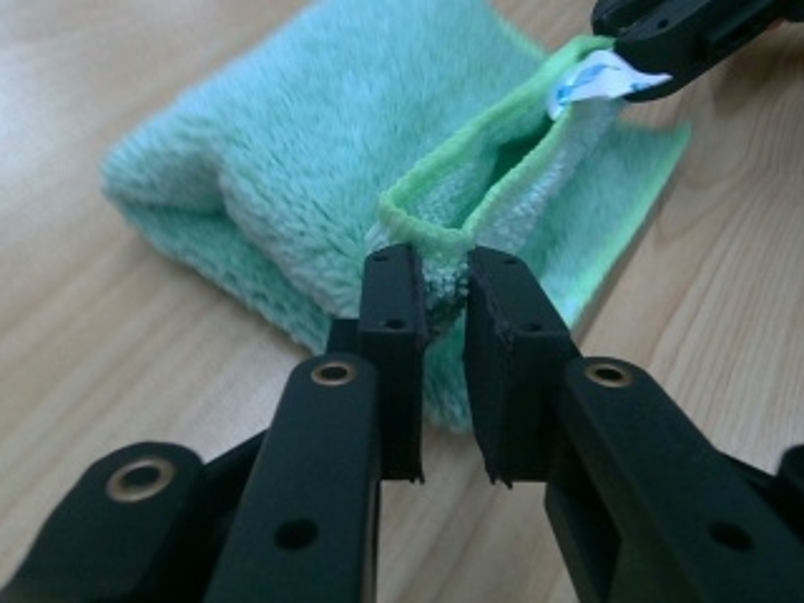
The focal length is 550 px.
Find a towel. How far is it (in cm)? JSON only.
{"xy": [370, 136], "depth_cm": 14.7}
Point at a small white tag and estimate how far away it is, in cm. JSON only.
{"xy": [601, 79], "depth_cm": 12.9}
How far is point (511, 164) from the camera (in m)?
0.13
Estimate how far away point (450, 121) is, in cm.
16.1
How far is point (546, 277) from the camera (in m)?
0.15
